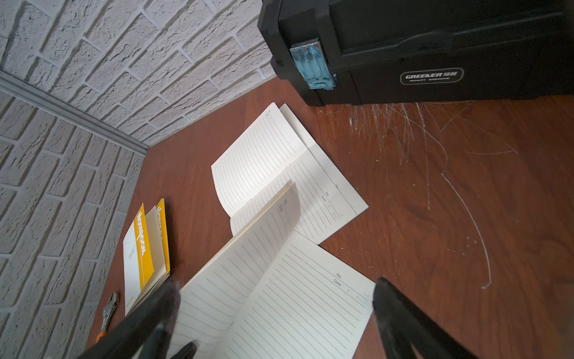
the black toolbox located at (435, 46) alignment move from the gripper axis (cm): 14.4 to the right / 10.6 up
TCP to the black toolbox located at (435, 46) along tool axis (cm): 15.6
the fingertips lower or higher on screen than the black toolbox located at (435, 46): lower
